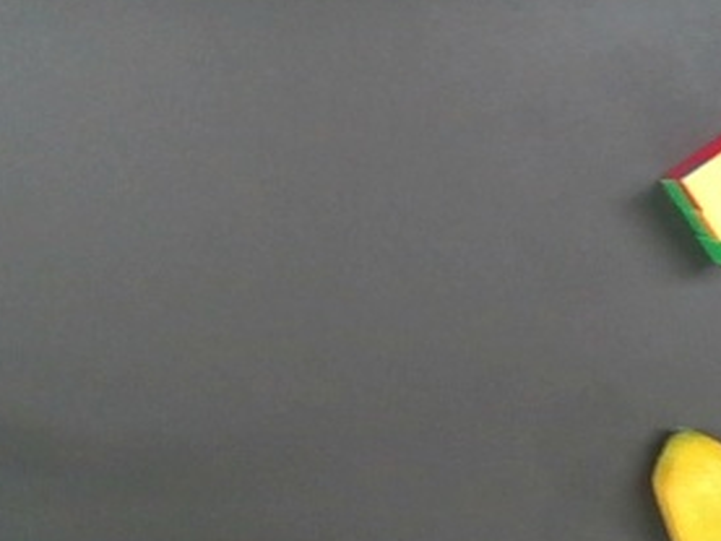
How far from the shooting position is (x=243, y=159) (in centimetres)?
54.9

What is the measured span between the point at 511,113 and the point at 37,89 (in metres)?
0.256

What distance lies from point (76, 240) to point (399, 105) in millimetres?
192

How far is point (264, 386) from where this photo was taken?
1.844ft

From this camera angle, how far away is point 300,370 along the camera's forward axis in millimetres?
560

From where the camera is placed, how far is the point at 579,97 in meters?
0.535

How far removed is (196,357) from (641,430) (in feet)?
0.824

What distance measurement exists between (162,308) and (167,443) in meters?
0.077

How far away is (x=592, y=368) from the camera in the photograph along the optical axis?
55.0 centimetres

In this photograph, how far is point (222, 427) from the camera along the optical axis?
566 mm

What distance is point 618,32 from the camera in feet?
1.740

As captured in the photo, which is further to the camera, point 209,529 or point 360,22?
point 209,529

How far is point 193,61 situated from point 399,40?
0.364ft

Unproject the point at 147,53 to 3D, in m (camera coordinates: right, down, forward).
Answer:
(-0.114, -0.117, 0.546)

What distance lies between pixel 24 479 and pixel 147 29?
261mm

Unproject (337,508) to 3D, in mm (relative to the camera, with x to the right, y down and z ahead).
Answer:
(-13, 134, 567)

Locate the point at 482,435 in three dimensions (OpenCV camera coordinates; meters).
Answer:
(0.069, 0.092, 0.558)

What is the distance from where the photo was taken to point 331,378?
0.559 metres

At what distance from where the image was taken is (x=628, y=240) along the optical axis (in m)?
0.542
